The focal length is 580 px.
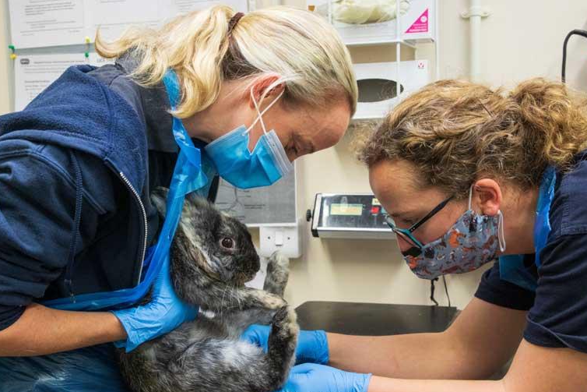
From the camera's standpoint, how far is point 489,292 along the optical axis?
1.43 meters

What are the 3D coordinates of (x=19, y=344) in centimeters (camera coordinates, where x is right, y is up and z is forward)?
(-43, -23, 89)

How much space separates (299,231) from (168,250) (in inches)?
45.7

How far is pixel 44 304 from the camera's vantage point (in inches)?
38.7

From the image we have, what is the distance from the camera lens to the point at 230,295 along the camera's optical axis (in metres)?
1.17

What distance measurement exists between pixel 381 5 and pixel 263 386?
54.2 inches

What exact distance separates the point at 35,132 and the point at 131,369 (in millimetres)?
487

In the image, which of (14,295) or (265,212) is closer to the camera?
(14,295)

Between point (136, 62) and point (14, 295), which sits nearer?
point (14, 295)

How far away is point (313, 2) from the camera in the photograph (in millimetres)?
2090

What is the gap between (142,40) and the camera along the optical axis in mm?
1143

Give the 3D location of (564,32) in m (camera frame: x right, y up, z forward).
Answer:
(0.92, 0.56, 2.02)

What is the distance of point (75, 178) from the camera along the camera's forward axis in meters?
0.84

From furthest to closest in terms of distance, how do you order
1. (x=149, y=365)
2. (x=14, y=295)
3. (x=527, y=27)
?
1. (x=527, y=27)
2. (x=149, y=365)
3. (x=14, y=295)

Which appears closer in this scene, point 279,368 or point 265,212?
point 279,368

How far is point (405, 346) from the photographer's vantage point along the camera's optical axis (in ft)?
4.75

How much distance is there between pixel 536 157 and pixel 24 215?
91 cm

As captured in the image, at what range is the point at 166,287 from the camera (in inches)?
43.1

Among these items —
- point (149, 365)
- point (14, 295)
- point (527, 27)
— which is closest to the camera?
point (14, 295)

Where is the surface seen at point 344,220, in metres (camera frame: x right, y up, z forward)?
(0.19, -0.09, 2.12)

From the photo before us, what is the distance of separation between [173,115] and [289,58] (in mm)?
261

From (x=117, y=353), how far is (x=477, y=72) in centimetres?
156

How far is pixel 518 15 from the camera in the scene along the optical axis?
6.72 feet
